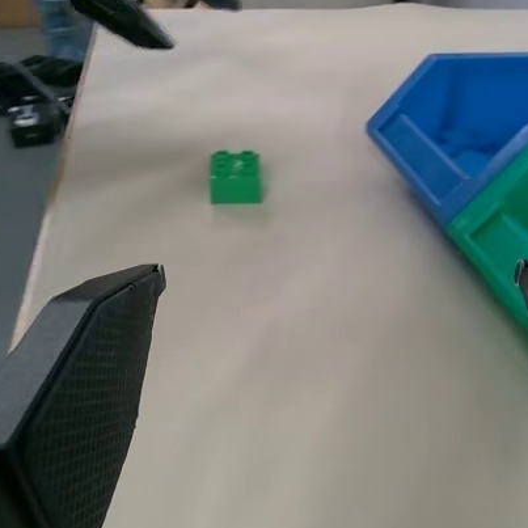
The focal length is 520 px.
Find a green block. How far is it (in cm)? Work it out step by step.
Location: (235, 178)
Edges: (208, 177), (261, 177)
Size in pixels = 261 - 208 = 53 px
Real size ≈ 3.0 cm
Distance = focal length × real size / size in pixels = 520 × 3.0 / 53 = 29.4 cm
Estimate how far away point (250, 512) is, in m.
0.17
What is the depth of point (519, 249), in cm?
22.5
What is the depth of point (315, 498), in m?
0.17
